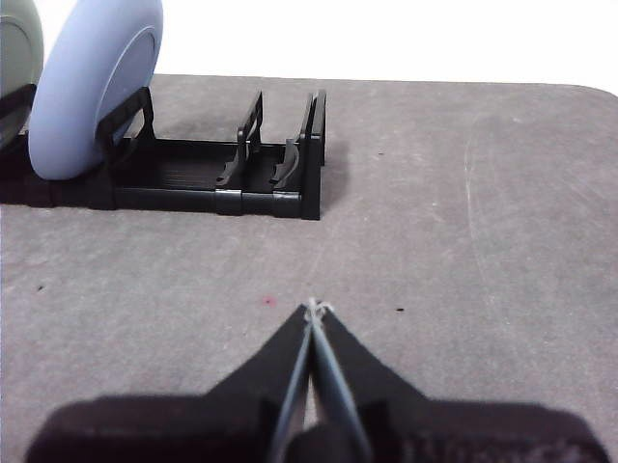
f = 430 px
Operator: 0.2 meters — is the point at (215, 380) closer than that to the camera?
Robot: no
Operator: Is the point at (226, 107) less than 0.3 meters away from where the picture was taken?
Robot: no
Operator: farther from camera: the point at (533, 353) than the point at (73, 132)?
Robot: no
